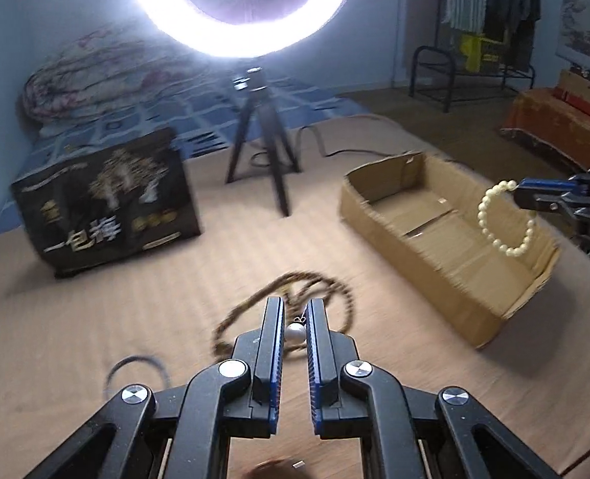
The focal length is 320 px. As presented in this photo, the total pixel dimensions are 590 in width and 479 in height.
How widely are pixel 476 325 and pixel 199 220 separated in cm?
34.2

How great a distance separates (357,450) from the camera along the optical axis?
0.689 feet

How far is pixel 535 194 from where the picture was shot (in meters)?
0.18

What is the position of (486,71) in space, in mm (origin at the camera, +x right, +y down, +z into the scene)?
(1379, -1184, 1705)

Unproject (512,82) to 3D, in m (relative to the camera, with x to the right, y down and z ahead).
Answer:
(2.189, -1.548, 2.301)

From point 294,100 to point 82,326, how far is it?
0.78m

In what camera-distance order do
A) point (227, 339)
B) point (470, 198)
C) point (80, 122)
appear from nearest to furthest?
point (227, 339) → point (470, 198) → point (80, 122)

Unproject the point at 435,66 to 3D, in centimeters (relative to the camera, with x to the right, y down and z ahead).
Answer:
(89.6, -108.3, 163.1)

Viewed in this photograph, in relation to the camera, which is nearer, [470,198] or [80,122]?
[470,198]

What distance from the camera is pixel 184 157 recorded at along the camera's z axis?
605mm

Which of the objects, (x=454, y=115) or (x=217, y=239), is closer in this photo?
(x=217, y=239)

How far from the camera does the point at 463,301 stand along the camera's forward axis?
0.836 feet

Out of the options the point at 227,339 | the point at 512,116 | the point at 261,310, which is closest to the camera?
the point at 227,339

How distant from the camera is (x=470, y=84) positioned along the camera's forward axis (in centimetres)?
212.8

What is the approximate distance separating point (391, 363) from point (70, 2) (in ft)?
5.39

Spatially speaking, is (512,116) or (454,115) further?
(454,115)

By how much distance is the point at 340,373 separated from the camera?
7.7 cm

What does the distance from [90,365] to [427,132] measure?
1625 mm

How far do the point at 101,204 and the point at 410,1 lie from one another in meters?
2.30

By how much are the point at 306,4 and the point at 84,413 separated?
51.2 cm

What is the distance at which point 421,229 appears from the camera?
0.39 meters

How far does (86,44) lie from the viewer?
0.70 metres

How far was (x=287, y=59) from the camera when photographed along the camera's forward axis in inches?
61.98
